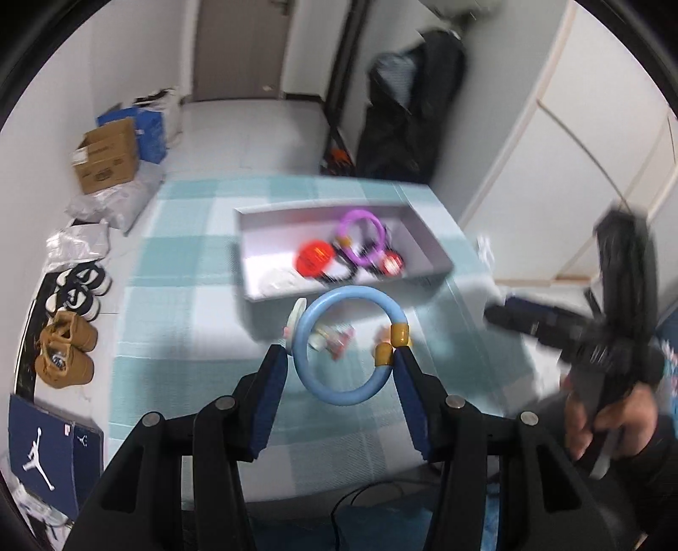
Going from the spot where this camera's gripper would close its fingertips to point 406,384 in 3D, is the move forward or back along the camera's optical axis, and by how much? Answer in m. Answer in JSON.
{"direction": "back", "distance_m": 0.036}

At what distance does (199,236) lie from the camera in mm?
264

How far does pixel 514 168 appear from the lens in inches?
15.76

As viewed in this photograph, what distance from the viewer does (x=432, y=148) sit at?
50.2 centimetres

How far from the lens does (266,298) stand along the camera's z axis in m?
0.165

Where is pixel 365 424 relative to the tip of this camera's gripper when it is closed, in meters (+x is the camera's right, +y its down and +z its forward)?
(0.021, 0.071, 0.055)

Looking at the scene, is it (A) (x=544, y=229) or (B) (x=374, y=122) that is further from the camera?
(A) (x=544, y=229)

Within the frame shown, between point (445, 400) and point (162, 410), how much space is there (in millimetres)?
197

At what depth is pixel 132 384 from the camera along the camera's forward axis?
0.509 ft

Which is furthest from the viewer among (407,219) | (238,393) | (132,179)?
(132,179)

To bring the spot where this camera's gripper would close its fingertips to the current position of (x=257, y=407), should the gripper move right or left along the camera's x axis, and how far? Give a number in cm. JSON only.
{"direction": "left", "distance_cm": 2.6}

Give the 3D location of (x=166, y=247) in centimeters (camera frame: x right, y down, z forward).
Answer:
(-19.2, -4.7, 24.3)

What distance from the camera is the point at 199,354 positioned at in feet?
0.623

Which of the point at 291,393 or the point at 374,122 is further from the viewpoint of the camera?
the point at 374,122

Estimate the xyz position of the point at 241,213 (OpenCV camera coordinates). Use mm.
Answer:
(-85, -66, 211)

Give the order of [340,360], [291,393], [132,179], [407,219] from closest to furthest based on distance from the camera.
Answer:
[291,393], [340,360], [407,219], [132,179]

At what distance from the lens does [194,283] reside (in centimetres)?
22.7

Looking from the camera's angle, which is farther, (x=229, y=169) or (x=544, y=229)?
(x=229, y=169)

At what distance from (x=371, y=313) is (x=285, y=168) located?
3.769 feet

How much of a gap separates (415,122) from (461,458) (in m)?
0.596

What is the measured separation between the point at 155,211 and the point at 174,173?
1015 millimetres

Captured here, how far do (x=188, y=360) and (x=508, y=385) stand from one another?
31.5 centimetres

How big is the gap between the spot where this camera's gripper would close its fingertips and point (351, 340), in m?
0.101

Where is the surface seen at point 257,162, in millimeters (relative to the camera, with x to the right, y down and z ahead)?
(-409, -637, 1157)

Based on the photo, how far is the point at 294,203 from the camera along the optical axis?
33.3 centimetres

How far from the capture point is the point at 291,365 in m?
0.204

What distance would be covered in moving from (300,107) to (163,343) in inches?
91.10
